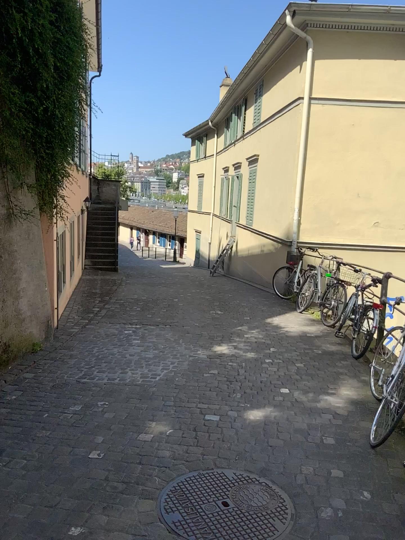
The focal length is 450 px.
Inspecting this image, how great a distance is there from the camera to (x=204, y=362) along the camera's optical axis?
4828mm

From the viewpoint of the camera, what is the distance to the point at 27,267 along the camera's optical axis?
4.91 m

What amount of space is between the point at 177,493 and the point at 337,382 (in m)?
2.33

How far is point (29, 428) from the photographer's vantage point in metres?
3.16

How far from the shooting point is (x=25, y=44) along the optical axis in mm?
4344

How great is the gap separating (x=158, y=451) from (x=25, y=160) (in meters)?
3.17

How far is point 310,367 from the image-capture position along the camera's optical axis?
4754 mm

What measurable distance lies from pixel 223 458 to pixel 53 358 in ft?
8.48

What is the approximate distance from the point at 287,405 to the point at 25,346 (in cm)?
280

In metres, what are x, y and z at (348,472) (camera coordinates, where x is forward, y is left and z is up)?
(2.69, -0.87, -1.22)

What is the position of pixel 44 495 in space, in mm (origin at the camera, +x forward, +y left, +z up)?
(2371, 839, -1200)

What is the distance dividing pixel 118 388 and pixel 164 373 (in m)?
0.59

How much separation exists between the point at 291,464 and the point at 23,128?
155 inches

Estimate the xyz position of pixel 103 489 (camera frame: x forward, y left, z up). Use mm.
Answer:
(2447, 545, -1204)

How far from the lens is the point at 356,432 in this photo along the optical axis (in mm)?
3234

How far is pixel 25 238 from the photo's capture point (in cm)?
486

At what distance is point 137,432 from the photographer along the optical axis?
3.14 m

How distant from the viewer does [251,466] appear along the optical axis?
9.02 ft
